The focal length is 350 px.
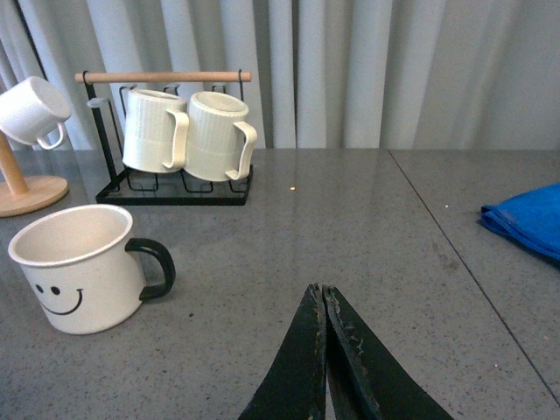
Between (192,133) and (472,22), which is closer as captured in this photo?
(192,133)

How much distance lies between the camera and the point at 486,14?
0.63 metres

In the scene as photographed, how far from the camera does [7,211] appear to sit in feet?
1.63

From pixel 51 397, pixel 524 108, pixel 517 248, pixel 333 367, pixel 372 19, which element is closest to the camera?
pixel 333 367

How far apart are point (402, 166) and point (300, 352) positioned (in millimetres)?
625

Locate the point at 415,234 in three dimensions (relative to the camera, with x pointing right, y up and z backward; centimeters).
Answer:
(17.3, -2.5, -44.7)

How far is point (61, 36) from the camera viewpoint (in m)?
0.64

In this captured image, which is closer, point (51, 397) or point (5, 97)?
point (51, 397)

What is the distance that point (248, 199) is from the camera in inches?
21.14

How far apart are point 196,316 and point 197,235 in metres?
0.14

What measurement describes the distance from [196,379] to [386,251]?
0.26 meters

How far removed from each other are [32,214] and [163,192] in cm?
18.7

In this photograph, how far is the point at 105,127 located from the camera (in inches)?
20.72

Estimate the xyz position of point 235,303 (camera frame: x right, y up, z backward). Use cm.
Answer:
(-4.4, -8.8, -34.5)

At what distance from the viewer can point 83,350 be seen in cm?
29.8

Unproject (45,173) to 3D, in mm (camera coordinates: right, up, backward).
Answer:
(-437, 75, -641)

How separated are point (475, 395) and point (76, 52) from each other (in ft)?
2.63

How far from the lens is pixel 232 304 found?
1.131 feet

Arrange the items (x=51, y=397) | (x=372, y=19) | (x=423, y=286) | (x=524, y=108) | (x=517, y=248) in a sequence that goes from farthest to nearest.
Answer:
(x=524, y=108)
(x=372, y=19)
(x=517, y=248)
(x=423, y=286)
(x=51, y=397)

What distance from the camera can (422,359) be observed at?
0.29 metres

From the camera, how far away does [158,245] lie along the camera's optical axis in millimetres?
311

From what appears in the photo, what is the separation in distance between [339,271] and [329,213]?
0.13m

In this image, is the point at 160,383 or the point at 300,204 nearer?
the point at 160,383
